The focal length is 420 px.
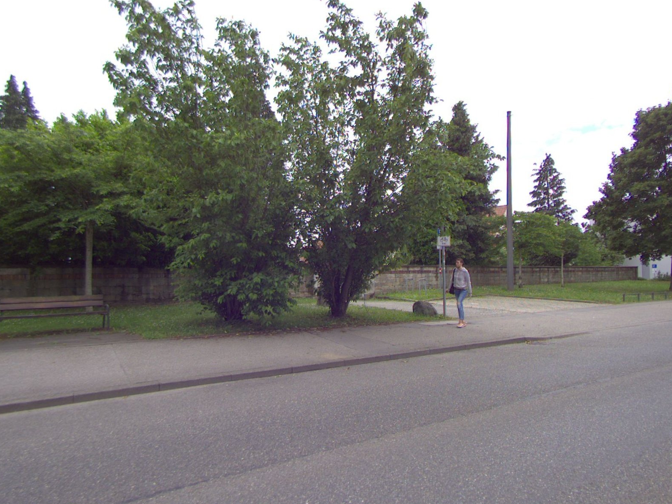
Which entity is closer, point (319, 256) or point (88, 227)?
point (319, 256)

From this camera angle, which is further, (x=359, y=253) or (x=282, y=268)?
(x=359, y=253)

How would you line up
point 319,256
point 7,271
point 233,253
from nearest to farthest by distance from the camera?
1. point 233,253
2. point 319,256
3. point 7,271

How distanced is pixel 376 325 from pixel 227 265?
3.92m

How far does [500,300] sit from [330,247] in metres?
10.9

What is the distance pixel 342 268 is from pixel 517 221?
15848 millimetres

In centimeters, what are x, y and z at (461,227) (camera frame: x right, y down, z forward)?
(756, -143, 2604)

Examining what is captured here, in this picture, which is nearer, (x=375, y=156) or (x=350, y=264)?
(x=375, y=156)

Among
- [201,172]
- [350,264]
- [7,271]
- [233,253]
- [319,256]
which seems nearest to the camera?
[201,172]

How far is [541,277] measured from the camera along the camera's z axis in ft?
105

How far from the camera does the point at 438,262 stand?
21.7 meters

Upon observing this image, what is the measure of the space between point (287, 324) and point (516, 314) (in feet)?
25.8

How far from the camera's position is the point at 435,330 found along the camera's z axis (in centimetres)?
998

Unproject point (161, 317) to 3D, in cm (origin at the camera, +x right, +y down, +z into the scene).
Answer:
(-454, 164, 1065)

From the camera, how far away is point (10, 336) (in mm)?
8140

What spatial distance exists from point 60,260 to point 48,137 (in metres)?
4.46

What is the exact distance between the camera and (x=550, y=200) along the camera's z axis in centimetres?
3547

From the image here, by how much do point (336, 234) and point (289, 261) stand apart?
1.39m

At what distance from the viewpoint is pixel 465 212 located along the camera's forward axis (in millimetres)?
25696

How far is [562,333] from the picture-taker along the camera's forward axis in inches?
411

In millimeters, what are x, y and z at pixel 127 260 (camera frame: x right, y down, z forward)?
(-7480, 294, 14635)

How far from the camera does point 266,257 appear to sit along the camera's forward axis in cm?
985

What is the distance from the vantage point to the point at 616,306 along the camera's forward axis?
54.1ft
